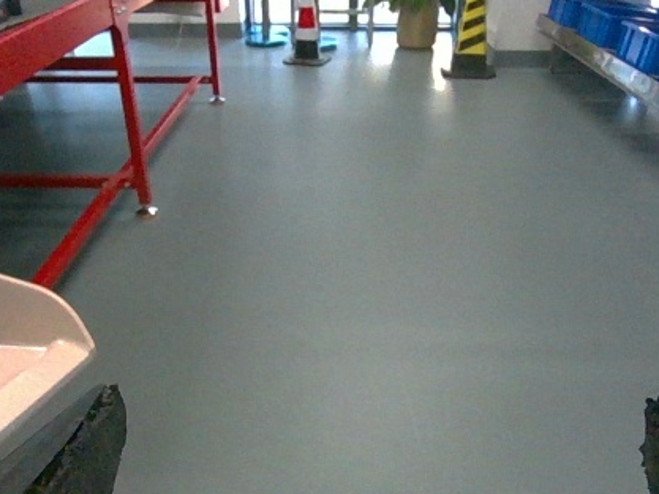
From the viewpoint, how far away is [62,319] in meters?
0.31

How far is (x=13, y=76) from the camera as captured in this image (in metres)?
1.31

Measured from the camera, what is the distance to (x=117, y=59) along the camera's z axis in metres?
2.01

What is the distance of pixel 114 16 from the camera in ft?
6.23

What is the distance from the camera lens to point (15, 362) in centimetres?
30.1

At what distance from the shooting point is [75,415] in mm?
87
